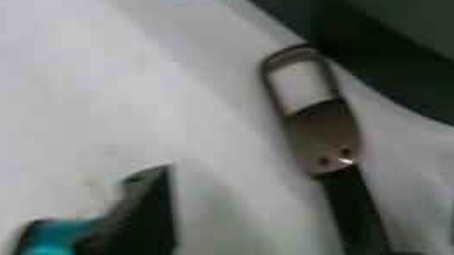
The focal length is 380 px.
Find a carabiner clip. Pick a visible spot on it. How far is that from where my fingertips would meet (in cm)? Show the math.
Where the fingertips would meet: at (305, 193), depth ≈ 11.2 cm
Carabiner clip: at (320, 126), depth ≈ 10.6 cm
Ahead = object depth - fingertip depth = 10.6 - 11.2 = -0.6 cm
Right of the fingertips ≈ 0.4 cm
Down from the fingertips ≈ -1.9 cm
Total distance = sqrt(ahead^2 + right^2 + down^2) = sqrt((-0.6)^2 + 0.4^2 + (-1.9)^2) = 2.0 cm
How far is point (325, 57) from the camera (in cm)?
11.5
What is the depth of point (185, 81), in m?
0.119
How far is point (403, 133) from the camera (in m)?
0.112
